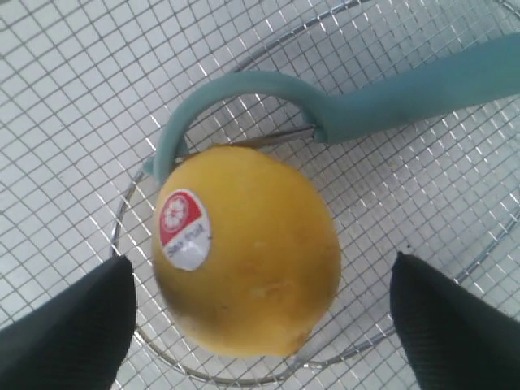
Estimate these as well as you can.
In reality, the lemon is 0.053 metres wide.
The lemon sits 0.100 metres from the camera.
